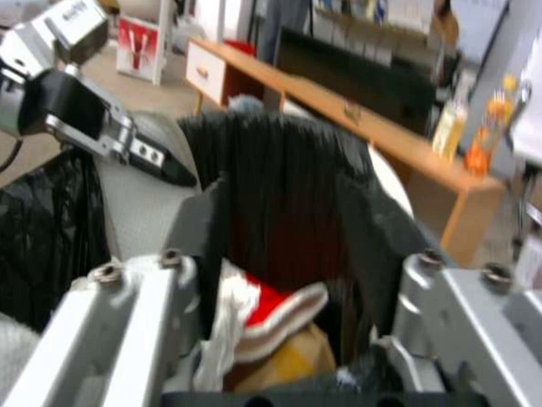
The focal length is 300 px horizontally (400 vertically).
Query: i need the depth for the point at (x=123, y=213)
Give it in m. Leave out the unit.
Result: 0.240
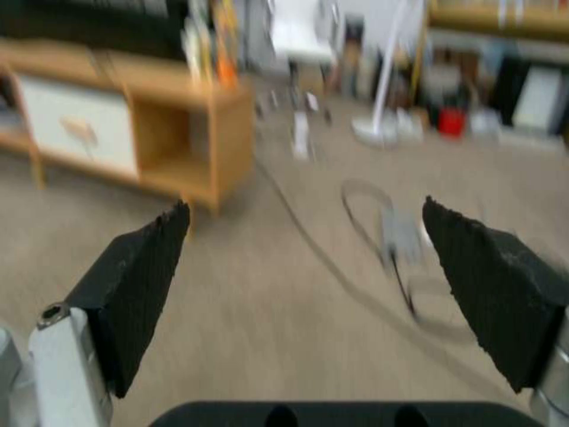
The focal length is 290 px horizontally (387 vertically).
Query: i need the depth for the point at (x=225, y=184)
Give it in m. Leave out the unit.
Result: 0.953
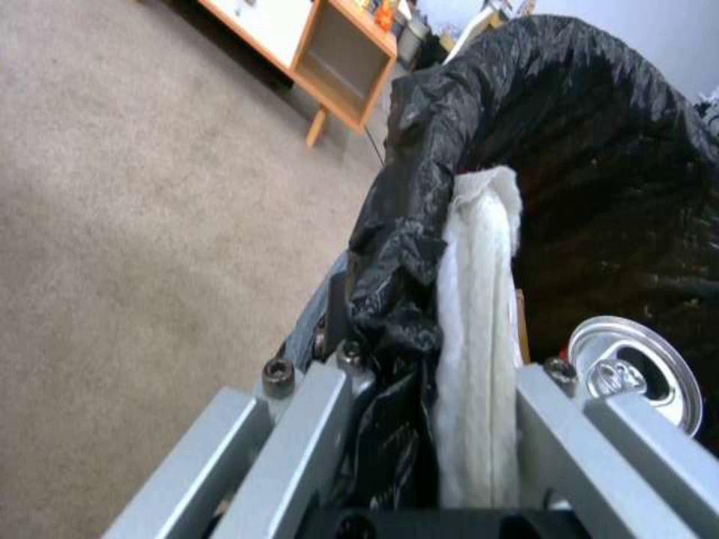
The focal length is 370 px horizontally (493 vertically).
Query: i need the depth for the point at (x=661, y=113)
Give it in m. Leave out the unit.
Result: 0.157
